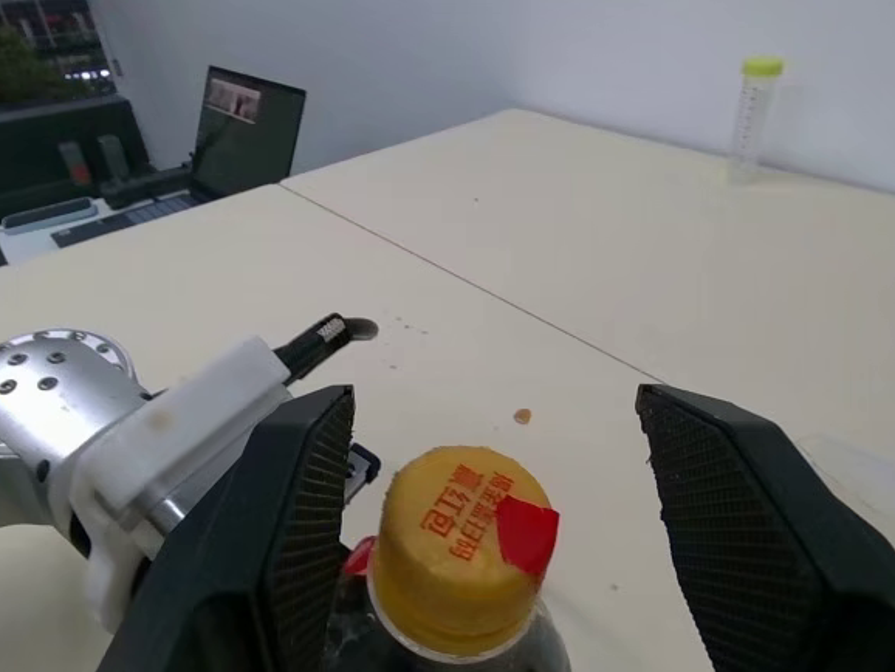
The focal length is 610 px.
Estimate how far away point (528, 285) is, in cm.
47.5
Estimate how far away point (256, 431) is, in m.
0.078
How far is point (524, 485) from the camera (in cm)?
10.0
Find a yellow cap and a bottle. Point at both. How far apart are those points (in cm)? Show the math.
Yellow cap: at (449, 593), depth ≈ 8.7 cm
Bottle: at (443, 632), depth ≈ 9.1 cm
Gap in the image plane ≈ 0.8 cm
Depth gap = 9.1 − 8.7 = 0.4 cm
Distance = √(gap in the image plane² + depth gap²) = √(0.8² + 0.4²) = 0.9 cm
